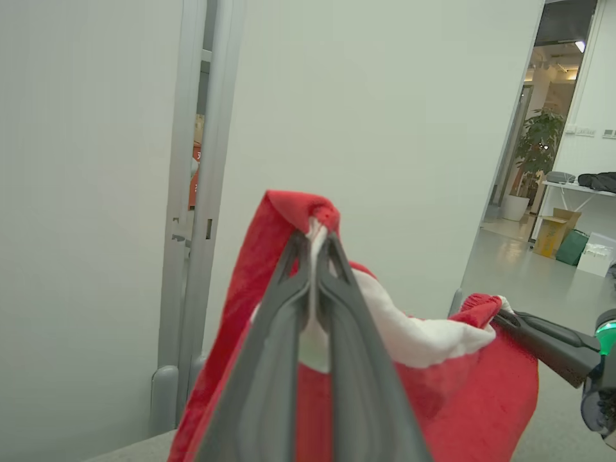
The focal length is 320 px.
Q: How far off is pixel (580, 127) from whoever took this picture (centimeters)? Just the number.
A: 318.8
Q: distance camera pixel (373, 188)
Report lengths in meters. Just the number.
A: 0.729
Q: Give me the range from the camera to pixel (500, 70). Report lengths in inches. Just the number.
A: 36.0
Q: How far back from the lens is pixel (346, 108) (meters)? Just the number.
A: 0.617
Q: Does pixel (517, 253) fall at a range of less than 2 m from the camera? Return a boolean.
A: false
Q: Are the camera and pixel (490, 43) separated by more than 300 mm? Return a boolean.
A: true
